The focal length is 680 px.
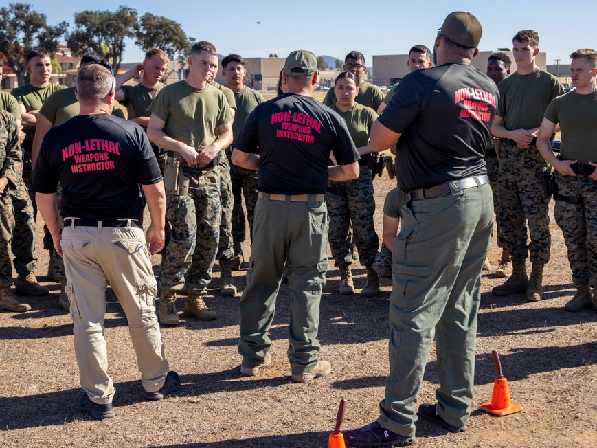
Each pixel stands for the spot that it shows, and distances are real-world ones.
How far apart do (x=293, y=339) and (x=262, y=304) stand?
0.34 m

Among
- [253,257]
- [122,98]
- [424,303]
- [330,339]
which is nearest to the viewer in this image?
[424,303]

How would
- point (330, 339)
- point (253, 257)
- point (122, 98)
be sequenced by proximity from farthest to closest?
point (122, 98) > point (330, 339) > point (253, 257)

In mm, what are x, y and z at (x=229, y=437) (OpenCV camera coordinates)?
(-419, 1299, 4113)

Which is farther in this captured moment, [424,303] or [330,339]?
[330,339]

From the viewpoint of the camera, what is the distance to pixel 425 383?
4883mm

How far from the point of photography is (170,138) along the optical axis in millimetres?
6119

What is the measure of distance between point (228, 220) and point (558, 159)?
3346mm

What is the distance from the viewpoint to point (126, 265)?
170 inches

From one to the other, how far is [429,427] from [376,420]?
0.39 m

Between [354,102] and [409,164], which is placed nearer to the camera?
[409,164]

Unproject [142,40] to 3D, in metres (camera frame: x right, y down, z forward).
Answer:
(-17.19, -20.25, 74.29)

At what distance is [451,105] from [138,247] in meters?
2.14

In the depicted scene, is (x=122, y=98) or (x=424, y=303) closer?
(x=424, y=303)

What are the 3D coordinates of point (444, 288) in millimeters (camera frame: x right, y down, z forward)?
(844, 371, 3911)

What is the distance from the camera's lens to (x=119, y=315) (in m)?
6.62

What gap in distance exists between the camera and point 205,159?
20.2ft

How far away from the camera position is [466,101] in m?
3.83

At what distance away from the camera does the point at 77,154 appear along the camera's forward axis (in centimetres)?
422

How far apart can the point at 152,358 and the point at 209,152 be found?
2.21 metres

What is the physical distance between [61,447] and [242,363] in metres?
1.52

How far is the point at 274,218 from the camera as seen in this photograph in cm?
478

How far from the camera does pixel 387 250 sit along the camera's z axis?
6.71 m
